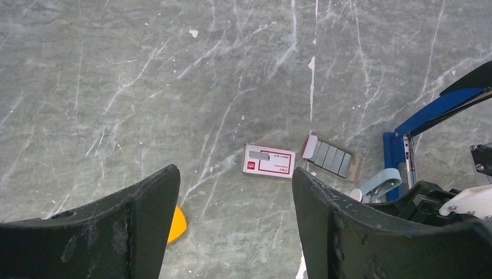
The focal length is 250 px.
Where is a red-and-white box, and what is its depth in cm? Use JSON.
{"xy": [268, 161], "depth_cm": 33.3}
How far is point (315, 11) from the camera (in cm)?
38.9
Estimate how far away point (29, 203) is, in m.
0.290
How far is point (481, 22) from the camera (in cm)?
45.2
